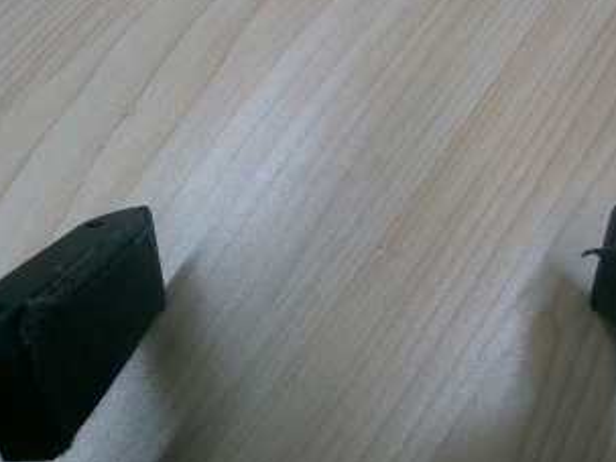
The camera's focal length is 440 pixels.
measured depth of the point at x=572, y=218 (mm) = 98
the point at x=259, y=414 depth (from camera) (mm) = 87
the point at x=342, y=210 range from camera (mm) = 103
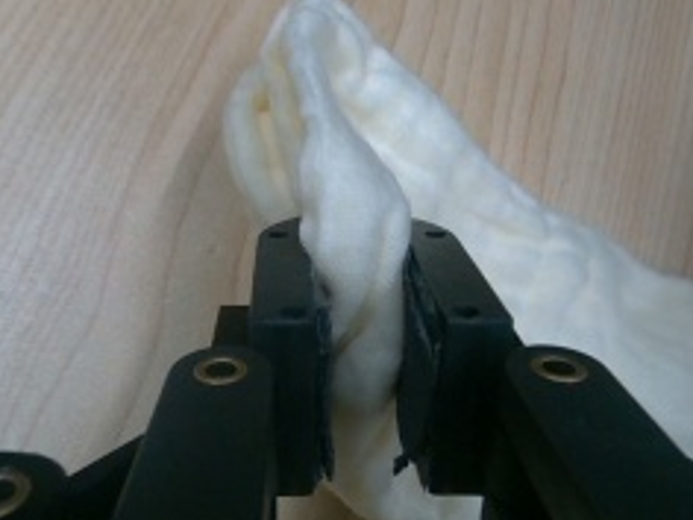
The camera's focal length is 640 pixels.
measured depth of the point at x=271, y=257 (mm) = 97
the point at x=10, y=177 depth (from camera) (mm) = 130
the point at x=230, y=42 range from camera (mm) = 156
